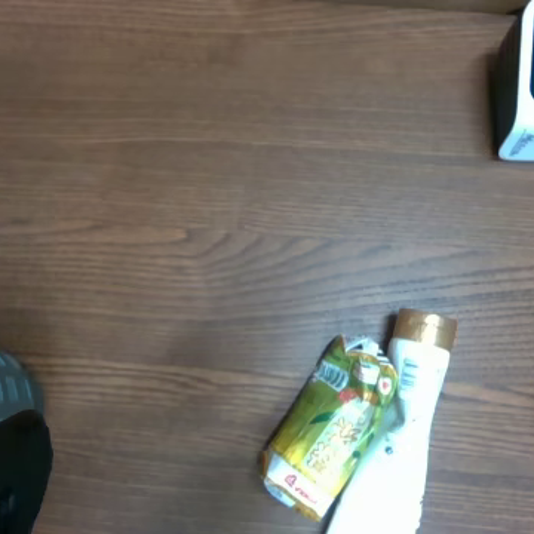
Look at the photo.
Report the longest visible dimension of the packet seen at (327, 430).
5.4 inches.
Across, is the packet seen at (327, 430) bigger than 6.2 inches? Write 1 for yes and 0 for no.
0
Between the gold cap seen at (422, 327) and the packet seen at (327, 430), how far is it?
4.3 inches.
